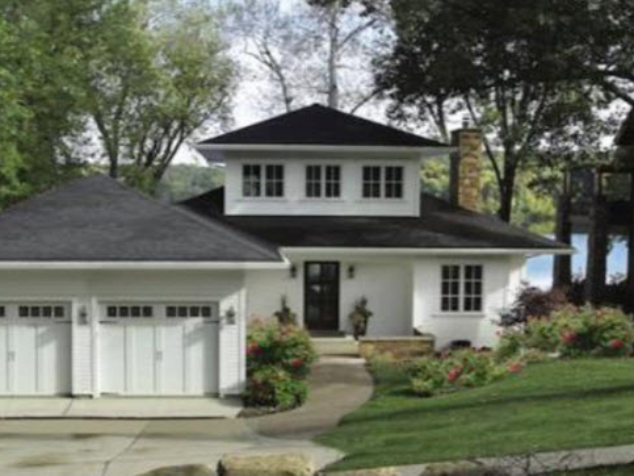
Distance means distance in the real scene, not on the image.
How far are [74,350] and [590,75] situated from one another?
1357 cm

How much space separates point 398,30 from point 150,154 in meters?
19.1

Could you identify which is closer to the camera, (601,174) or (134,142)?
(601,174)

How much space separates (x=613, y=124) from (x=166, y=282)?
19739 mm

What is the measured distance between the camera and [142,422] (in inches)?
632

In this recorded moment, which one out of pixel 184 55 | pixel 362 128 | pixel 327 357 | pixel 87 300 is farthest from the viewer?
pixel 184 55

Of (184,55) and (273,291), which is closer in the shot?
(273,291)

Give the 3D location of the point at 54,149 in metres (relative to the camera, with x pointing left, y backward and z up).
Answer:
(11.71, -39.72, 3.95)

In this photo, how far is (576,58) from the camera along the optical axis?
2097 centimetres

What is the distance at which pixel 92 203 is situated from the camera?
64.6ft

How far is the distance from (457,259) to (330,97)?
26218 millimetres

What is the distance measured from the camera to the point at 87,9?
125 ft

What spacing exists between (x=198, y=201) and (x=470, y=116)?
17097mm

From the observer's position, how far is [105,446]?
1416cm

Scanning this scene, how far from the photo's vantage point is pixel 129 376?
18.0 m

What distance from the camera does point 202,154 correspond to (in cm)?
2567

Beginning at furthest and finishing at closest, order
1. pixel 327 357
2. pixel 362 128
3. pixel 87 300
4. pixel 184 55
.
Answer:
pixel 184 55
pixel 362 128
pixel 327 357
pixel 87 300

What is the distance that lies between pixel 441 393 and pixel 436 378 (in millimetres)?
376

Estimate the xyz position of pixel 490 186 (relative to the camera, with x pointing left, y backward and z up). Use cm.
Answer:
(-1495, -7729, 448)

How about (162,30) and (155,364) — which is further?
(162,30)

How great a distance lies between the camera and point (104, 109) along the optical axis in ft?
142

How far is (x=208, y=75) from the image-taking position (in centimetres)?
4532

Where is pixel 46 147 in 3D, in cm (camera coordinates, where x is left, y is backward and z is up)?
(1163, -3831, 387)
